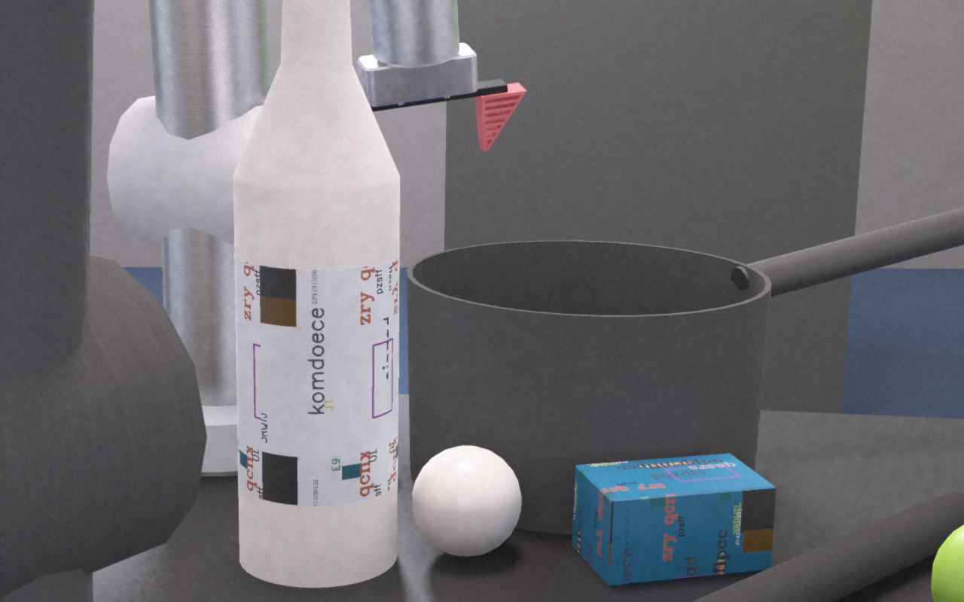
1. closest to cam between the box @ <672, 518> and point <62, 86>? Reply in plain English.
The closer one is point <62, 86>.
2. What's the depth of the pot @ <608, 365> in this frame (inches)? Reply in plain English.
About 29.7 inches.
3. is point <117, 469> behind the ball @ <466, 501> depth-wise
no
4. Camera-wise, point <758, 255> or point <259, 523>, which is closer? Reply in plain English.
Point <259, 523> is closer to the camera.
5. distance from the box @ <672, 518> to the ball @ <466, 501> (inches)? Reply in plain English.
3.8 inches or so.
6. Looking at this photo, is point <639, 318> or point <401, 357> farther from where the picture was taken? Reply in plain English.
Point <401, 357>, I'd say.
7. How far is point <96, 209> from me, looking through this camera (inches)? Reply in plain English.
Maybe 169.6 inches.
